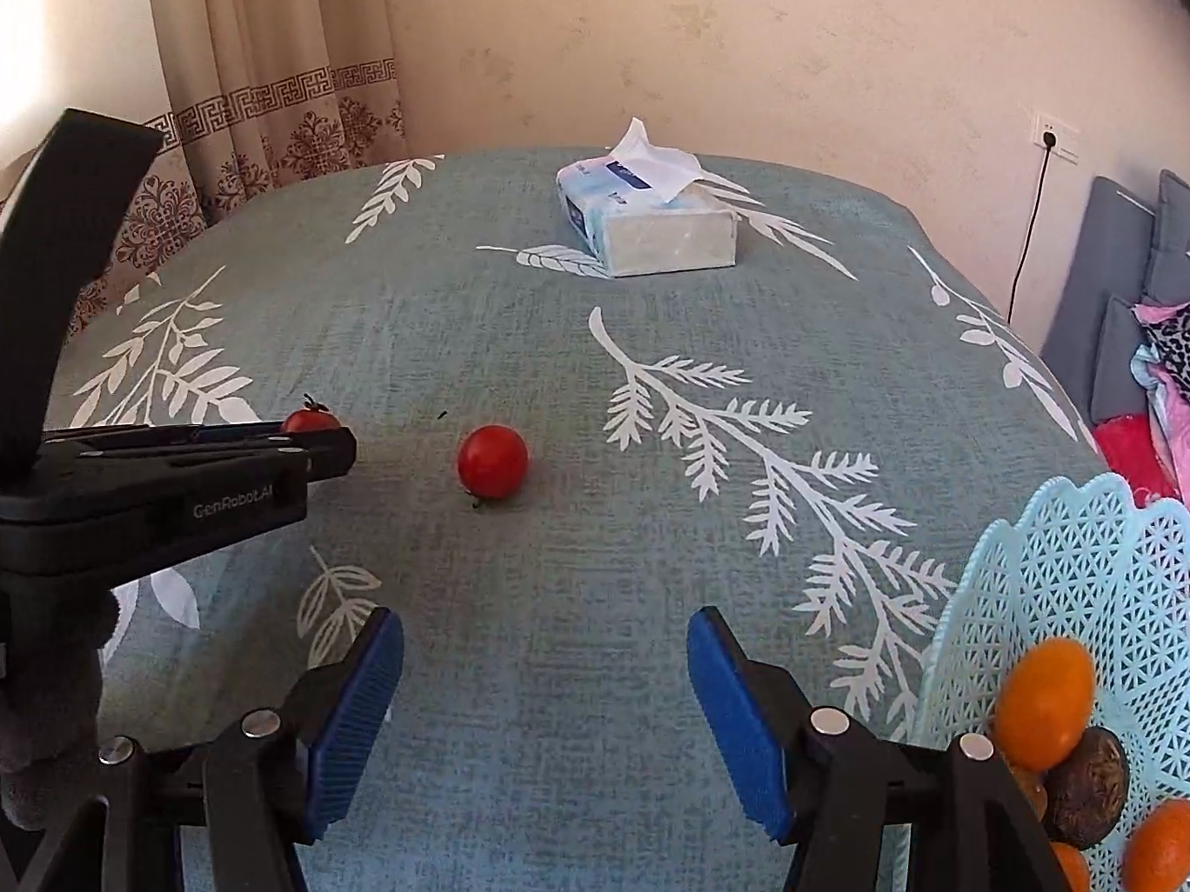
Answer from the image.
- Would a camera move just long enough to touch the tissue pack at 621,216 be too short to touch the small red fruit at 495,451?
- no
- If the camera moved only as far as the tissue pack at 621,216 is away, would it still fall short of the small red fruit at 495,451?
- no
